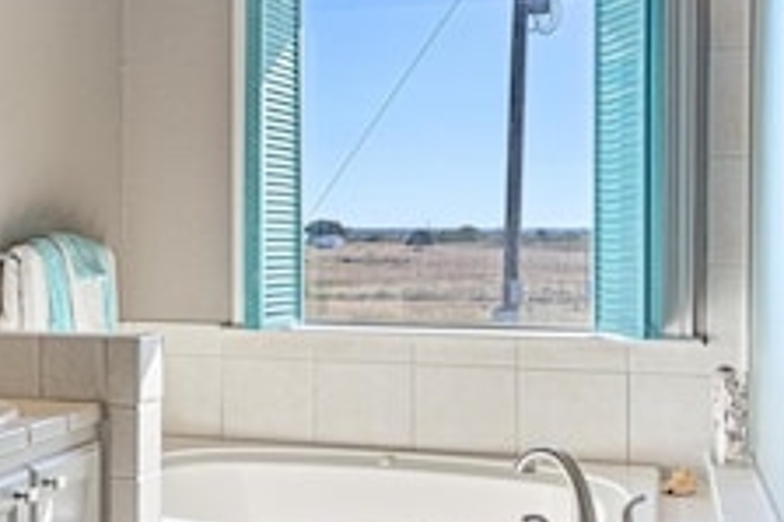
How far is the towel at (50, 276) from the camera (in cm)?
340.9
